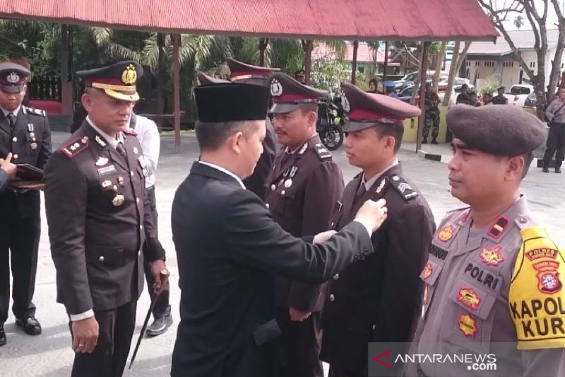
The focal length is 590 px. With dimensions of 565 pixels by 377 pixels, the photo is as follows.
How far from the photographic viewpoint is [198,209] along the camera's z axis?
1.91 m

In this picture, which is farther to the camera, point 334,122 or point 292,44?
point 292,44

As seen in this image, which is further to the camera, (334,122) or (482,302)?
(334,122)

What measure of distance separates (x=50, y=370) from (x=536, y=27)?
14.1 m

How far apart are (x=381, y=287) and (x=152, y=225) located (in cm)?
125

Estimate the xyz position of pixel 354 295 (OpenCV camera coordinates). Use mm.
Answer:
(293, 433, 2414)

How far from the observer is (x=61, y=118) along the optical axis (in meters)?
14.2

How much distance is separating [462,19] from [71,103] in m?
9.14

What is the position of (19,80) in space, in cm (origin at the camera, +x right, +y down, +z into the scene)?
(-168, -69, 381)

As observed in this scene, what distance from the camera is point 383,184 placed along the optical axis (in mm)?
2398

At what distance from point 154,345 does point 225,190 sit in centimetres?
238

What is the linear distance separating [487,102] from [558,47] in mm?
3132

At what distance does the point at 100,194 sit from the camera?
2588 millimetres

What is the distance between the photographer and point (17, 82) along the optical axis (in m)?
3.81

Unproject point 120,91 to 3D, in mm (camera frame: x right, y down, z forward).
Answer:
(-733, -439, 2695)

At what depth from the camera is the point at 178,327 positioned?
7.12 feet

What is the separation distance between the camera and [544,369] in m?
1.53

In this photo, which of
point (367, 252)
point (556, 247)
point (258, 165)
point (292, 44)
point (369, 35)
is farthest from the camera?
point (292, 44)

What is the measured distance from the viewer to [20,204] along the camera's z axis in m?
3.87

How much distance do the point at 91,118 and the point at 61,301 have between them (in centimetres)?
84

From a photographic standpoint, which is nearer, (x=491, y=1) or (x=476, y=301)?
(x=476, y=301)

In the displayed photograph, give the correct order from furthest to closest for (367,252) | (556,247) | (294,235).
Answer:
1. (294,235)
2. (367,252)
3. (556,247)

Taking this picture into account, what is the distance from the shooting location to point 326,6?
11984 mm
